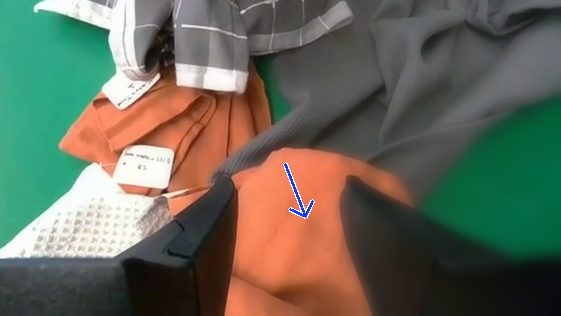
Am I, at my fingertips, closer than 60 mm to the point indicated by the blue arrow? no
